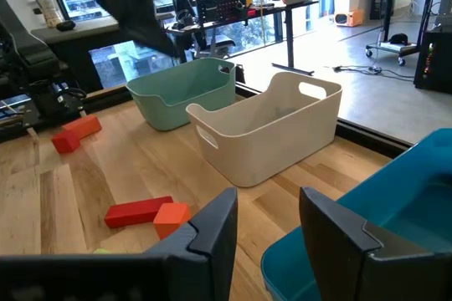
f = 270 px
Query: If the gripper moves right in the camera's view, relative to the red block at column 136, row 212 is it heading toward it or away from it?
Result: away from it
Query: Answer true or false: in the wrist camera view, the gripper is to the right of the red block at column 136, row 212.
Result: true
